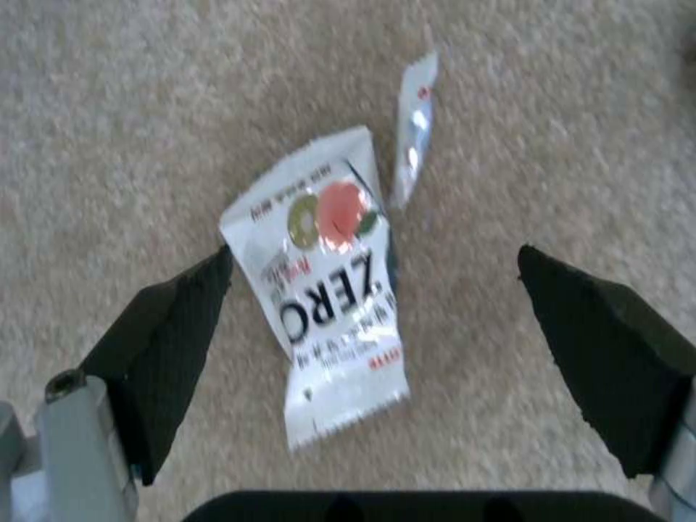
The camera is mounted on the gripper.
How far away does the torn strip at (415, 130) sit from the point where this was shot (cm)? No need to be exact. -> 14 centimetres
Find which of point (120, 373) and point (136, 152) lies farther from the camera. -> Point (136, 152)
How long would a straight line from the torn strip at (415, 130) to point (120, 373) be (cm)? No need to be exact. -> 11 centimetres
